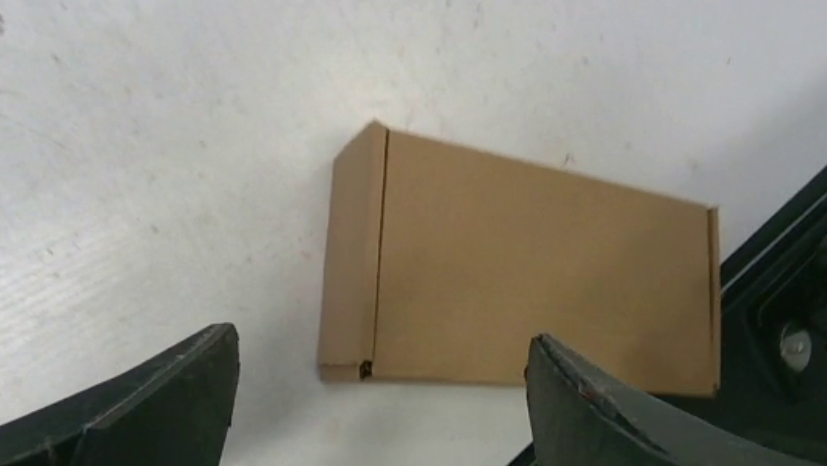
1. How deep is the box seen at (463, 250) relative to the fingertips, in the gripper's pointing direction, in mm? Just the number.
75
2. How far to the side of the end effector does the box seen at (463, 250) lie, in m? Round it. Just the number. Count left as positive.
-0.03
